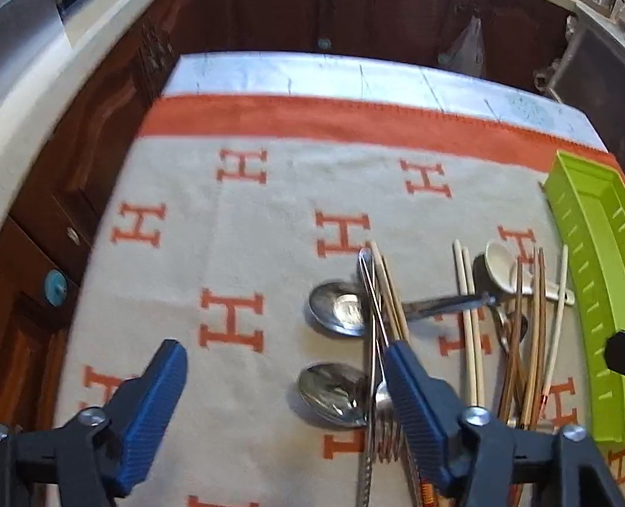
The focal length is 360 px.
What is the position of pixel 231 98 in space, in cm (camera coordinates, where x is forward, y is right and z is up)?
(37.0, -8.8, 17.3)

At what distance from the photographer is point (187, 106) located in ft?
1.181

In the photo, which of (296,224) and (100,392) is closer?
(100,392)

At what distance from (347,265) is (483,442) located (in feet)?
0.701

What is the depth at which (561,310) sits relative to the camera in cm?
26.0

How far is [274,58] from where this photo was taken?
0.429 m

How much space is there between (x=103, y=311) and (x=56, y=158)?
0.183 m

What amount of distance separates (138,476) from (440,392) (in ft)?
0.258

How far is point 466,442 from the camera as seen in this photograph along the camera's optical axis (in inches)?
2.82

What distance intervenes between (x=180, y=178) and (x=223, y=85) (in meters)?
0.156

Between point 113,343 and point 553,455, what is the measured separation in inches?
10.33

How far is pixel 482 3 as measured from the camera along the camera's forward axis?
2.442 feet

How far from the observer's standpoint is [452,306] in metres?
0.232

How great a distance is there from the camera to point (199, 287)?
0.845 ft

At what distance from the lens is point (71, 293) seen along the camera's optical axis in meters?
0.338

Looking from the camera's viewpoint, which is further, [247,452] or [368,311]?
[368,311]

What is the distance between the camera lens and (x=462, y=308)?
229mm

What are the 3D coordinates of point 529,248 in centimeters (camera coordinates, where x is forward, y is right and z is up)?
(30.2, 20.9, 0.4)

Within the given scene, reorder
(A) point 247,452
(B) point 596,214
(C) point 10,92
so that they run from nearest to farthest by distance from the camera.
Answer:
(A) point 247,452, (C) point 10,92, (B) point 596,214

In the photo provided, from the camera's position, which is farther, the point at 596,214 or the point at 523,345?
the point at 596,214

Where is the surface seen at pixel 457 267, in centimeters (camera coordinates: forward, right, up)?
(28.3, 12.1, -1.2)

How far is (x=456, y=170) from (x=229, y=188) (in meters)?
0.223

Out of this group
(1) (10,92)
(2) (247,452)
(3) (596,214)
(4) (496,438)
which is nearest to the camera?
(4) (496,438)
